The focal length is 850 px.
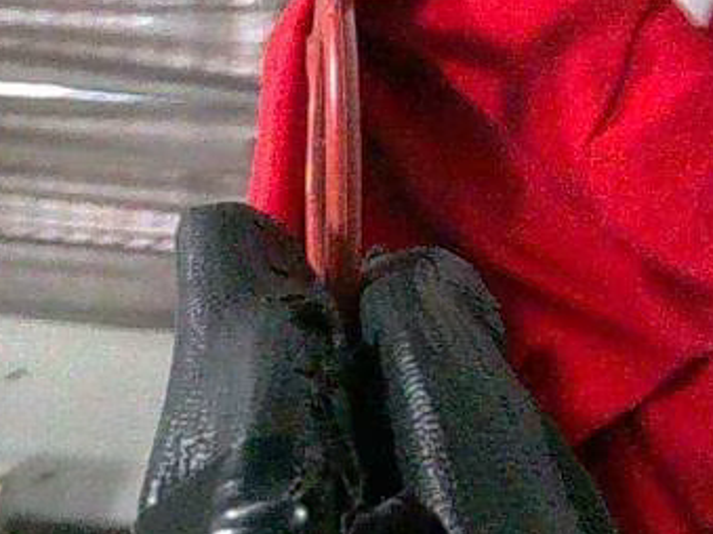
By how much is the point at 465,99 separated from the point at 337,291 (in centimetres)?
9.8

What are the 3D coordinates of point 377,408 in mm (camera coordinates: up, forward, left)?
(-12, 73, -1)

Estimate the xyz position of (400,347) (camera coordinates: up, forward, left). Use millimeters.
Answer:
(-7, 74, -3)

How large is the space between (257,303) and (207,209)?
24 mm

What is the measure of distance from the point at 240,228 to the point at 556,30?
0.11 meters

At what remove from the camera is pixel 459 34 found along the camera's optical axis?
0.564 feet

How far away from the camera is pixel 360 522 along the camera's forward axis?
0.06m

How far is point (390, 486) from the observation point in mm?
68

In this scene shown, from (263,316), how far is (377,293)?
1.6cm

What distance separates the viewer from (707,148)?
6.64 inches

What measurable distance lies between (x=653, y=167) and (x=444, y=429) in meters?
0.12

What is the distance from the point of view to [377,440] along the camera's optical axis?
0.235ft

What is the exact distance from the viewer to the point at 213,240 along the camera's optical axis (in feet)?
0.28

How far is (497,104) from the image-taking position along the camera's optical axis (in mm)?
179

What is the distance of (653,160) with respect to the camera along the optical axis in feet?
0.56

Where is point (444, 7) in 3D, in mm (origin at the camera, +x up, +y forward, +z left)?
(52, 170, -17)

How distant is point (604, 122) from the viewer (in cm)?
17.5
